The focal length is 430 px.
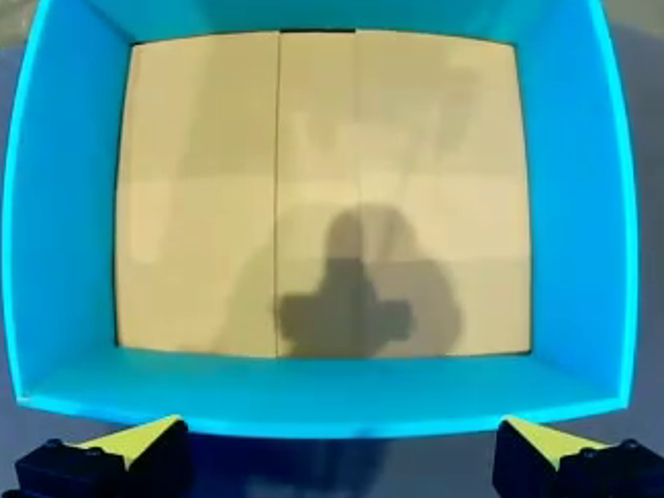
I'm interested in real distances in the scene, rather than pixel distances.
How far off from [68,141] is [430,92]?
28.9cm

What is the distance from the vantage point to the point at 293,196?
0.341 m

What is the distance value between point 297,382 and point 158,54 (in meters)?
0.308

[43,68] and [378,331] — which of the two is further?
[378,331]

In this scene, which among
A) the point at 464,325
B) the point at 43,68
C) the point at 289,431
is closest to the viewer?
the point at 289,431

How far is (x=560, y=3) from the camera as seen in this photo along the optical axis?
242mm

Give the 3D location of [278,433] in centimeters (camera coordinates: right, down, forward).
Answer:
(-2.7, 9.3, 20.2)

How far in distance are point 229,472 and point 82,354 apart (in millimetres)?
165

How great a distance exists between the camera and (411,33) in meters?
0.341

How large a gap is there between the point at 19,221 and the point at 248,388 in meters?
0.182

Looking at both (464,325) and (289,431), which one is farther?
(464,325)

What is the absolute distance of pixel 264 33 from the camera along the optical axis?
343 millimetres

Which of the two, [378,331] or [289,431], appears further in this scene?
[378,331]

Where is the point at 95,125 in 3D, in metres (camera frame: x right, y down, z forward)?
(-0.193, -0.101, 0.305)

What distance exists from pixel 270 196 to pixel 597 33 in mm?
268

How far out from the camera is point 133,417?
8.01 inches

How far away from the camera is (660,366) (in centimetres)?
33.3

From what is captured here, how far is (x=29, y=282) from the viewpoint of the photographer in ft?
0.743

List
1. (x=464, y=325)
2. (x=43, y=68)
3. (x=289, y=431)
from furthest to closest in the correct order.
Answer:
(x=464, y=325) > (x=43, y=68) > (x=289, y=431)

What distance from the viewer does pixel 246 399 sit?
0.238 metres

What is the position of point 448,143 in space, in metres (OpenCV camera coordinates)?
(0.095, -0.087, 0.339)

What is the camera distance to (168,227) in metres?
0.343

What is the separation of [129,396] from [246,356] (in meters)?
0.125
